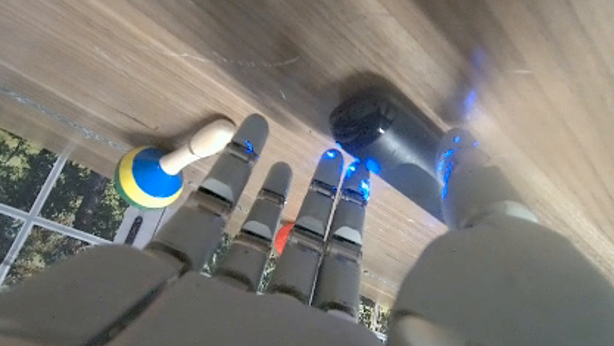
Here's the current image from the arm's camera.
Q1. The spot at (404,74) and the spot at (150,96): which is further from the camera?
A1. It would be the spot at (150,96).

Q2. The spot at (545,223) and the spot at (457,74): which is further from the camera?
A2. It would be the spot at (545,223).

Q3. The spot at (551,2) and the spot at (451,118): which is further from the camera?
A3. It would be the spot at (451,118).

